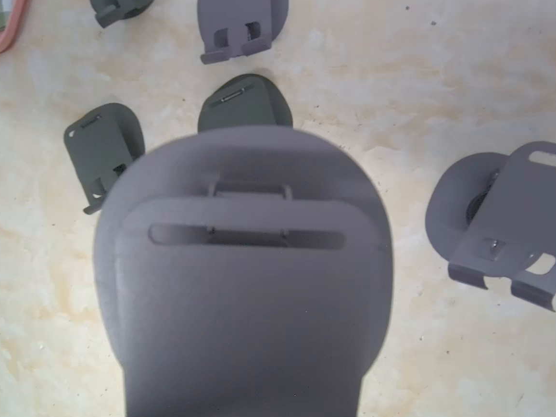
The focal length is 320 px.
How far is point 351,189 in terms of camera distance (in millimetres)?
82

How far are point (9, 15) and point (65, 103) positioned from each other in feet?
0.349

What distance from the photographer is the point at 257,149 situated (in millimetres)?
82

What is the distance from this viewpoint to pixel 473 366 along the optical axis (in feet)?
0.822

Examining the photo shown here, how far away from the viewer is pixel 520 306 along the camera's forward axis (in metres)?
0.250

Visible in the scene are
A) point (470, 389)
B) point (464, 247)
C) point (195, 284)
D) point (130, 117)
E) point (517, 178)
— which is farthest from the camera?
point (130, 117)

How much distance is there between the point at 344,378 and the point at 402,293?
20.5 cm

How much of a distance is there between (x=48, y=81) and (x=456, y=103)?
381mm

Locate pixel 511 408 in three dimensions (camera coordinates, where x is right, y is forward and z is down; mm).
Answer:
(168, 245, 136)

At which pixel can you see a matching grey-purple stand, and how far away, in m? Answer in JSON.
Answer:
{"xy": [535, 225], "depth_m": 0.199}

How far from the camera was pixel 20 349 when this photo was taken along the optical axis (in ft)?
1.020

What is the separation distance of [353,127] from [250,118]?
83mm

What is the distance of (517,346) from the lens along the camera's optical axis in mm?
248

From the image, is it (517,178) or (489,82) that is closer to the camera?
(517,178)

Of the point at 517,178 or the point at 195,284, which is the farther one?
the point at 517,178

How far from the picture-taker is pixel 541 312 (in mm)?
248

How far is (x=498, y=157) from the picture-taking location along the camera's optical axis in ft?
0.854

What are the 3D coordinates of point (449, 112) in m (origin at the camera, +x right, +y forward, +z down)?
(0.126, 0.268, -0.065)
